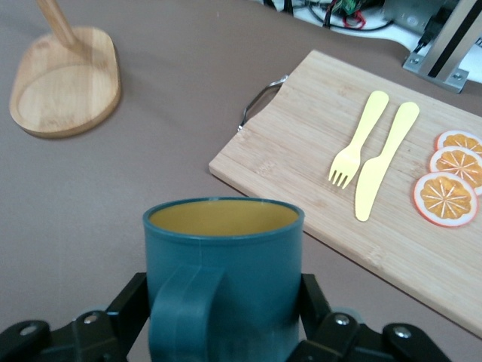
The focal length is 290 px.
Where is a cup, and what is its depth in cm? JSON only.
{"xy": [226, 278], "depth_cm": 10.6}
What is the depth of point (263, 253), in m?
0.110
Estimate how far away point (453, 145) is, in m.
0.315
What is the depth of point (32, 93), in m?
0.380
